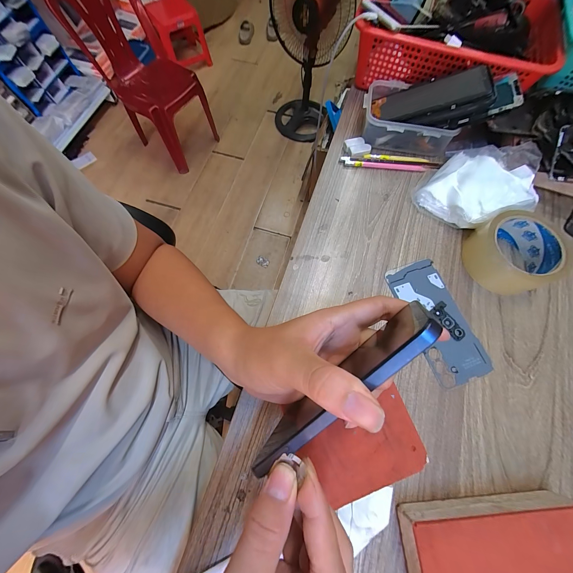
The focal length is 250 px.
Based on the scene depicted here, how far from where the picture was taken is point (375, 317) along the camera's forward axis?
0.200 metres

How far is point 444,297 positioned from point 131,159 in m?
1.473

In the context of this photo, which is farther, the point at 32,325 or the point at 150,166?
the point at 150,166

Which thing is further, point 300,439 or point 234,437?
point 234,437

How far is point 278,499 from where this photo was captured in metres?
0.148

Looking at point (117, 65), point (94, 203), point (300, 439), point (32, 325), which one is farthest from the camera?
point (117, 65)

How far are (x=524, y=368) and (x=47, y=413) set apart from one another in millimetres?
504

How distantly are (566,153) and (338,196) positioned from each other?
303 millimetres

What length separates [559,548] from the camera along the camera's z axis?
0.209 metres

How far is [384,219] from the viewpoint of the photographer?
0.362 m

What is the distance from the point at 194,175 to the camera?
4.172 ft

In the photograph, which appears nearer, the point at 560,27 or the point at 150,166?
the point at 560,27

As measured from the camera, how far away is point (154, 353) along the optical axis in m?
0.352

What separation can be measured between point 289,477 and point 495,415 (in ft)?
0.868

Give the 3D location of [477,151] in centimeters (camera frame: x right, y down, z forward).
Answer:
(27.6, -19.4, 36.1)

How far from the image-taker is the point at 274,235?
119.1 centimetres

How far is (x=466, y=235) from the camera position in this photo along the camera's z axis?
35.7 cm

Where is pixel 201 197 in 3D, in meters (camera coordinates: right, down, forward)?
(-0.443, -0.461, 1.306)

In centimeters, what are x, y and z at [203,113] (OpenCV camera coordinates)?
(-41.8, -87.3, 126.5)

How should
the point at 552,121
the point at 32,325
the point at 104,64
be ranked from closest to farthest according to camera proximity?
the point at 32,325, the point at 552,121, the point at 104,64

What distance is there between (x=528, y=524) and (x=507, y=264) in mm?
253

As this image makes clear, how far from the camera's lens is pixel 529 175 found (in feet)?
1.121

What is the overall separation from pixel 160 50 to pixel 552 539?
1763 millimetres
